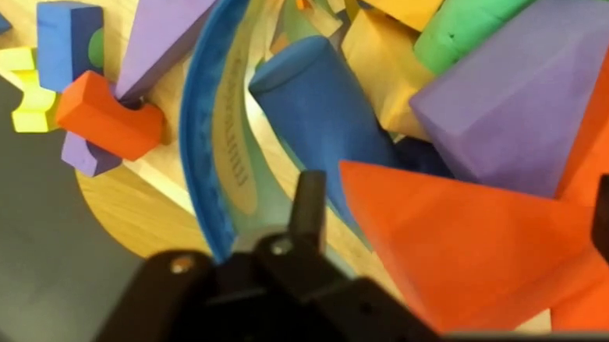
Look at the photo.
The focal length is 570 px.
how far away is point (x=467, y=171) from the camera in this shot
(Unit: meters) Answer: I'd say 0.203 m.
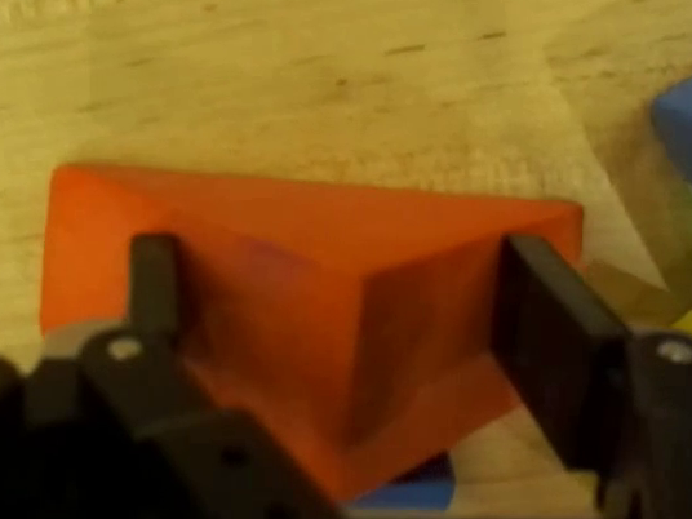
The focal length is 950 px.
how far away is point (x=549, y=209) from the camera in this shot
(Unit: meters) Answer: I'd say 0.188 m.
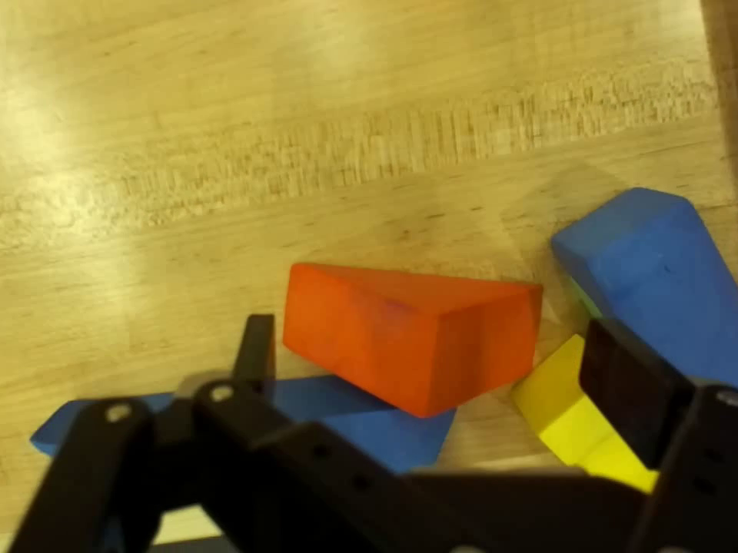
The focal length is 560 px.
how far away is point (x=320, y=191) from the camera in this shot
(Unit: meters) Answer: I'd say 0.226 m.
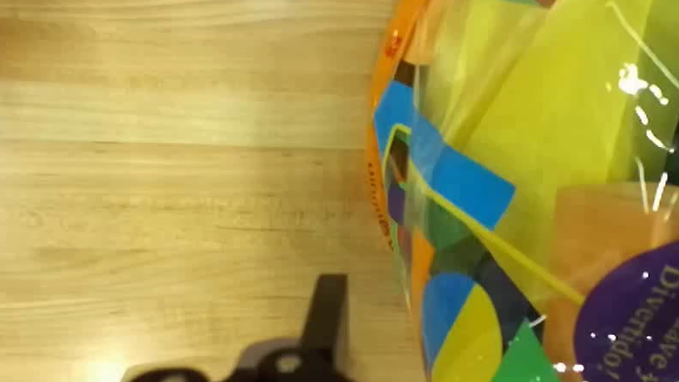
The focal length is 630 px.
how far away is point (x=101, y=319) from the camera in this shot
(Unit: meters) Answer: I'd say 0.325 m.
